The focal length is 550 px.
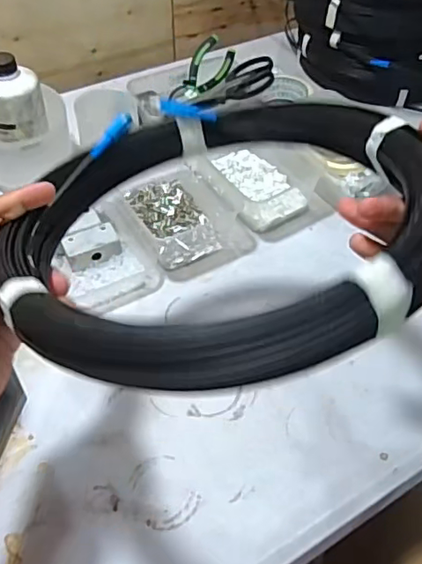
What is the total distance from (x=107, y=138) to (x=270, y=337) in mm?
230

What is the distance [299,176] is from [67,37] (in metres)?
0.525

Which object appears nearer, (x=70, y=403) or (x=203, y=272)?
(x=70, y=403)

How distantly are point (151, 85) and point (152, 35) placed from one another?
28.0cm

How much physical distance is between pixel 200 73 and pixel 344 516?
622mm

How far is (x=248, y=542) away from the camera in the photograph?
45.8 cm

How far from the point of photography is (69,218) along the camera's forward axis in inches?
15.78

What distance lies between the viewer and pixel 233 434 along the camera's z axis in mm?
521

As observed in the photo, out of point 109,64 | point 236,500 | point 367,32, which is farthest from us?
point 109,64

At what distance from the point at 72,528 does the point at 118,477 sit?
54 mm

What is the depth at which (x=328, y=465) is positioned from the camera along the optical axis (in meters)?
0.500

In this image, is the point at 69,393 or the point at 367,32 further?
the point at 367,32

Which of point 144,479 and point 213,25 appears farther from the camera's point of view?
point 213,25

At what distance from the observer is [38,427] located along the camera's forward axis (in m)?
0.529

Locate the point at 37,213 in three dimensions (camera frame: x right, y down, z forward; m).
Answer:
(-0.115, -0.046, 0.369)

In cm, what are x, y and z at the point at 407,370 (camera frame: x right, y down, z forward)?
(19.9, 9.0, 55.8)

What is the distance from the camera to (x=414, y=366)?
1.831ft

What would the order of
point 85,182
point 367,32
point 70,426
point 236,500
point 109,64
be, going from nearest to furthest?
1. point 85,182
2. point 236,500
3. point 70,426
4. point 367,32
5. point 109,64

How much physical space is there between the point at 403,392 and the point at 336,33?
549 mm

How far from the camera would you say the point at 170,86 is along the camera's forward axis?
0.829m

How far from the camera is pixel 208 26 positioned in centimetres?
107.6

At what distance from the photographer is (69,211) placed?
1.309ft

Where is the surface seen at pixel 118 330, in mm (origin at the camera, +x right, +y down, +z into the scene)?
(-45, 24, 270)
